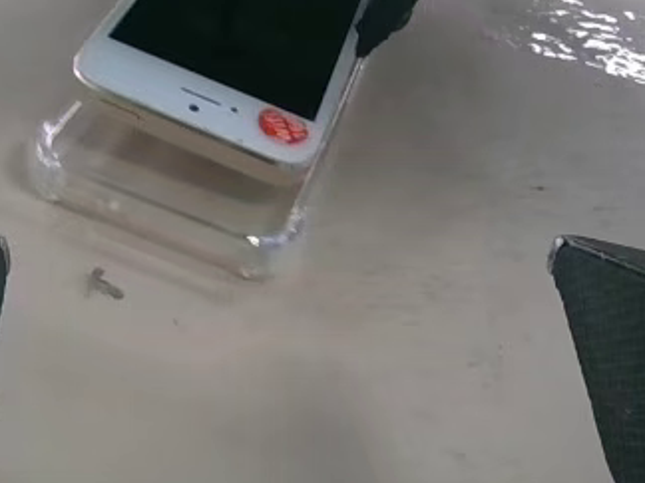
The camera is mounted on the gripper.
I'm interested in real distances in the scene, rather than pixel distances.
How long would a straight line from the spot at (281, 324) to the spot at (56, 269) be? Round it. Answer: roughly 4 centimeters
Roughly how far is the spot at (351, 255) from the spot at (190, 454) in the actual scene? Round it. Answer: roughly 6 centimeters
Find the distance between the spot at (140, 444) and the camera. Round it. Answer: roughly 12 centimeters
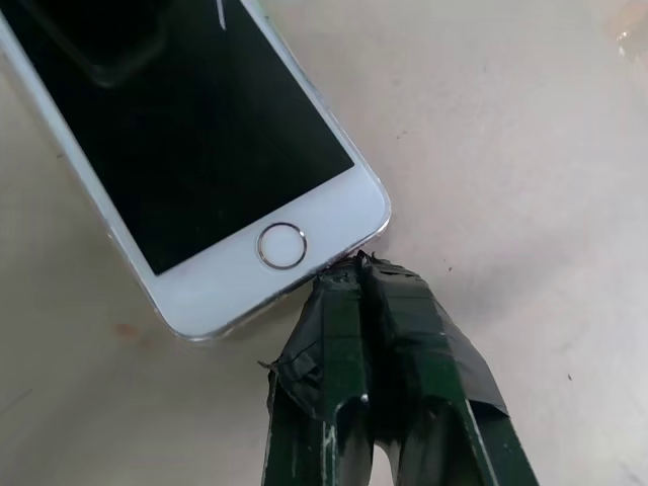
How long would a straight line from the spot at (92, 380) to the spot at (418, 389) be? Round it. Answer: roughly 7 centimeters
Roughly how far is the spot at (499, 143) from the spot at (368, 58) in the actual scene? Round it. Answer: roughly 5 centimeters
Find the distance between the spot at (418, 389) and the camera. Round it. Answer: roughly 6 centimeters
